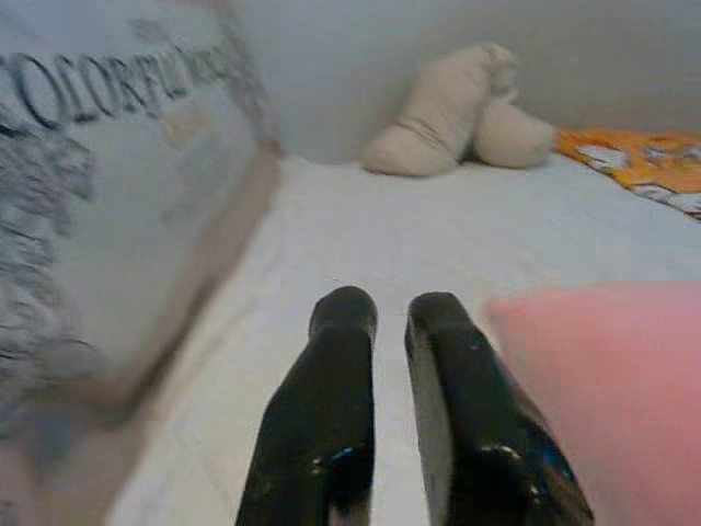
(1) How much distance separates the camera from point x=306, y=192?
Options: 175.6cm | 93.3cm
Solution: 93.3cm
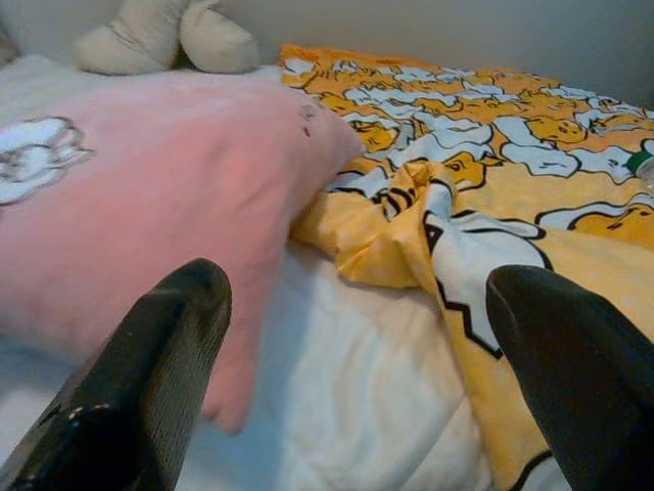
(2) How much distance separates the camera from point x=649, y=344?
Options: 6.6cm | 3.4cm | 12.7cm
Solution: 6.6cm
